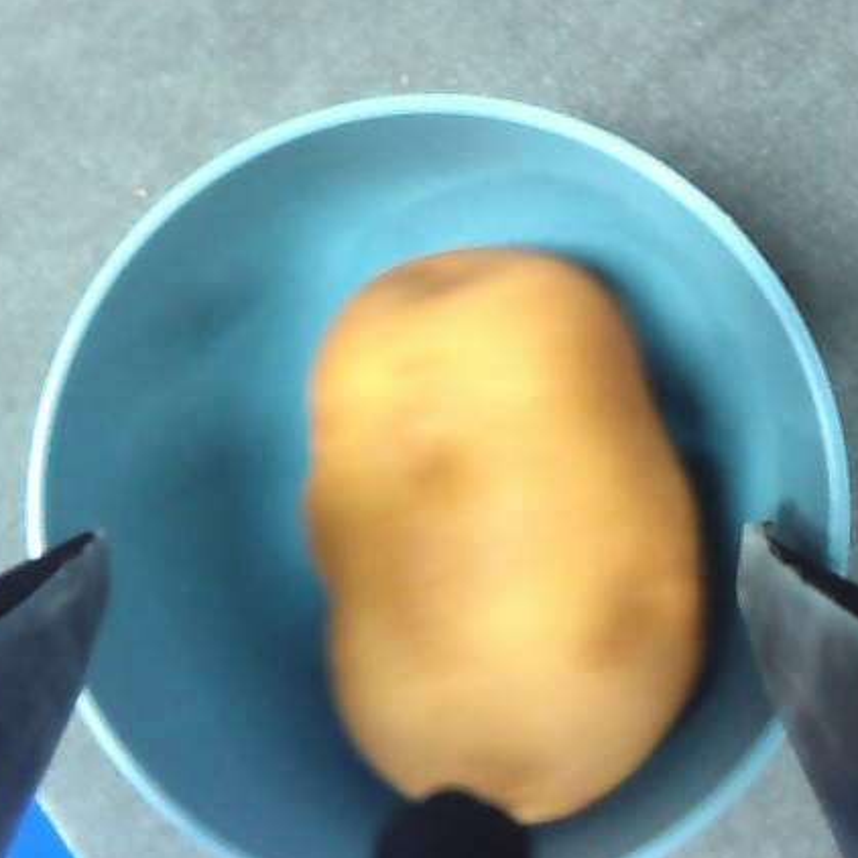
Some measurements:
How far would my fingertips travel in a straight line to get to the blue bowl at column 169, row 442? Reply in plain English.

The blue bowl at column 169, row 442 is located 6.1 centimetres from the end effector's fingertips.

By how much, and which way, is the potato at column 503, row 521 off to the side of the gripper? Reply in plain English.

Seen from the wrist camera, the potato at column 503, row 521 is offset from the fingertips by 0.9 centimetres right.

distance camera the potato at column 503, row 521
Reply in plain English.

The camera is separated from the potato at column 503, row 521 by 13.2 centimetres.

